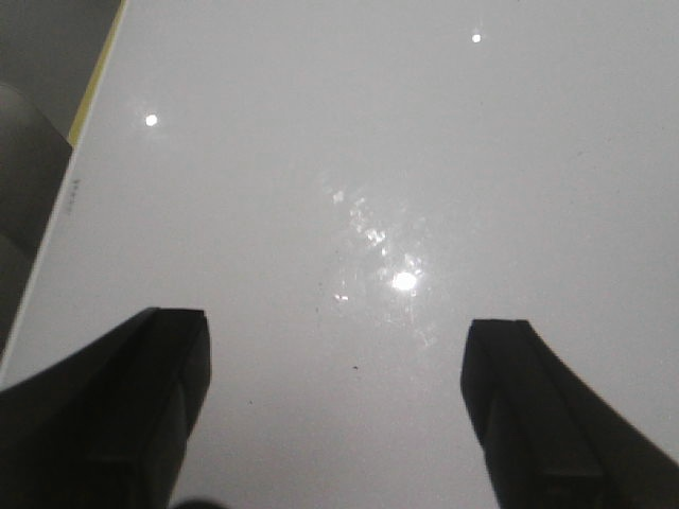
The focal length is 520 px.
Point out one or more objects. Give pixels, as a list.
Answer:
- yellow strip [90, 89]

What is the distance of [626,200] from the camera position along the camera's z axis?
36.6 centimetres

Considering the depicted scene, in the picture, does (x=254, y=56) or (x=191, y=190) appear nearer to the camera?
(x=191, y=190)

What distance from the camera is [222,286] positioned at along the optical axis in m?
0.404

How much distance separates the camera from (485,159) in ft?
1.365

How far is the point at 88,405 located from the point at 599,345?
1.010ft

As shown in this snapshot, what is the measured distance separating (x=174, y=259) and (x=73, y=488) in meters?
0.373

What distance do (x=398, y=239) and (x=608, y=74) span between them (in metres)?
0.230

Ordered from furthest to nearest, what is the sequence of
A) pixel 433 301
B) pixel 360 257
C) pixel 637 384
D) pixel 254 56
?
1. pixel 254 56
2. pixel 360 257
3. pixel 433 301
4. pixel 637 384

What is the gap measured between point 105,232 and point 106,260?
0.107 feet

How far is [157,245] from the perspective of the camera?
0.446 m

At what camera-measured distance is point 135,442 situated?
0.075 meters

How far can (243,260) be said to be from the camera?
41.4cm

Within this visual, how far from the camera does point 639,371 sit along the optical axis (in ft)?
0.988

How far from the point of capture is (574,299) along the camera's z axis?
334 millimetres

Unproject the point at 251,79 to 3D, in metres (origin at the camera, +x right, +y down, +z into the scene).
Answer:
(-0.093, -0.161, 0.552)

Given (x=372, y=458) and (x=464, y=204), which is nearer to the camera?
(x=372, y=458)

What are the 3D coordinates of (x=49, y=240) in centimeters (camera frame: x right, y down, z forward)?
(-26.7, 0.8, 48.2)
